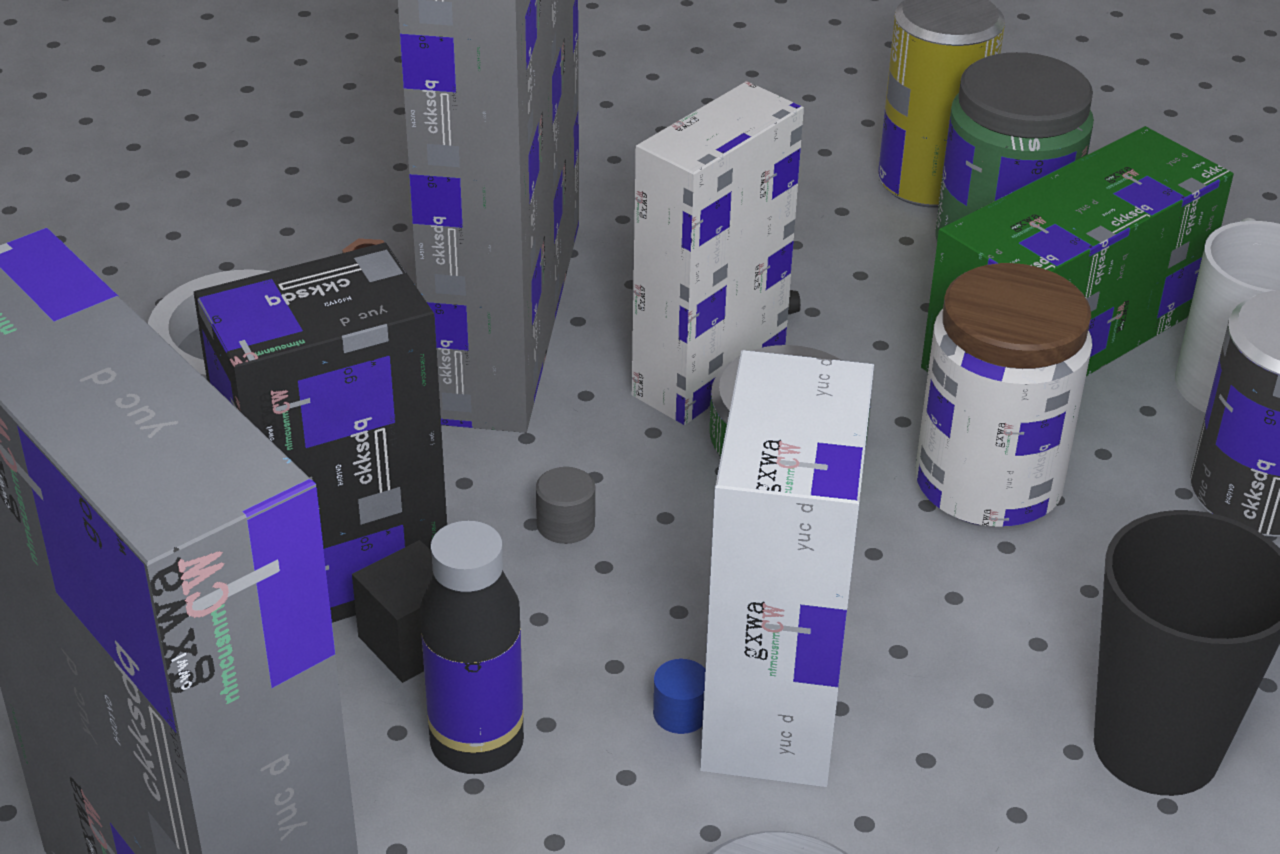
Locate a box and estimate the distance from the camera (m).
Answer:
(339,396), 0.917 m

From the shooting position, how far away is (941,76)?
1.224 m

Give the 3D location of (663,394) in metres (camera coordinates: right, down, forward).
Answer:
(0.013, -0.018, 1.118)

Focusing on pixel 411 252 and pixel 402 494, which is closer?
pixel 402 494

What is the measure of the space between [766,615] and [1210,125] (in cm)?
66.7

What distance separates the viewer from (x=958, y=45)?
121.0 centimetres

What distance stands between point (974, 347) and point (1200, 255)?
0.246m

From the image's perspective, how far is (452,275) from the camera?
1050mm

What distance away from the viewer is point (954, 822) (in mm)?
911

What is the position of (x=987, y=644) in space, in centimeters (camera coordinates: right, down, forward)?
(16.9, 10.6, 99.6)

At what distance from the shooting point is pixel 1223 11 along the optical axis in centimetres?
149.2

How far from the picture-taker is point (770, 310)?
1135 mm

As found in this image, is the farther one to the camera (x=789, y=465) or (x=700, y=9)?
(x=700, y=9)

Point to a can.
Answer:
(929, 88)

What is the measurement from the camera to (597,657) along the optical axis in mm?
985

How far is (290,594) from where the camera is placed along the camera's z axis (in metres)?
0.641

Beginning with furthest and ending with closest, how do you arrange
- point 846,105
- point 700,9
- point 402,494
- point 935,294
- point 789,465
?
1. point 700,9
2. point 846,105
3. point 935,294
4. point 402,494
5. point 789,465

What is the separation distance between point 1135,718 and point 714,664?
0.613 ft

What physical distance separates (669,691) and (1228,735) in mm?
249
